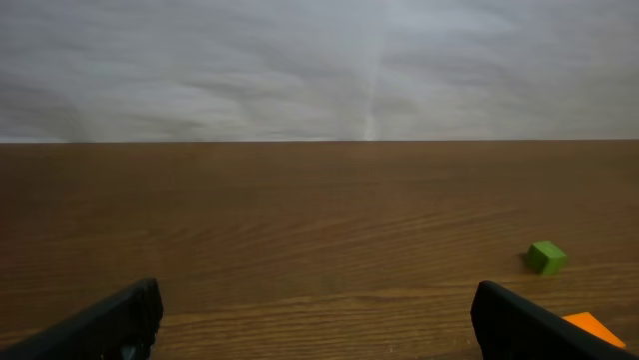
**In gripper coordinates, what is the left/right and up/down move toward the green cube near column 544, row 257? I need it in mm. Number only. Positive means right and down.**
[249, 166]

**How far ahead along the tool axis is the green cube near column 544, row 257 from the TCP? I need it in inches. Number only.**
9.2

